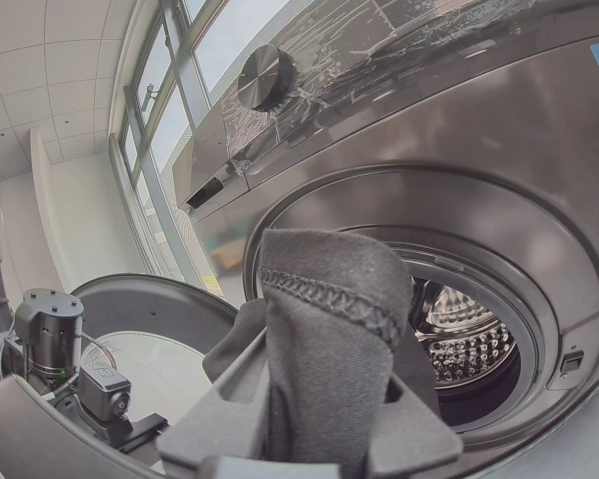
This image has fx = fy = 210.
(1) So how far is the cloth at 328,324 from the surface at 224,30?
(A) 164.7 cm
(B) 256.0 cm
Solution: (A) 164.7 cm
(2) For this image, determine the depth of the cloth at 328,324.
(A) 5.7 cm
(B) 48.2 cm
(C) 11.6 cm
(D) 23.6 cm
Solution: (A) 5.7 cm
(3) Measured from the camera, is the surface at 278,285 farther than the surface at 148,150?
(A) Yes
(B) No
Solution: (B) No
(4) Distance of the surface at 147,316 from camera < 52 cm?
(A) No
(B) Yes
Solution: (B) Yes
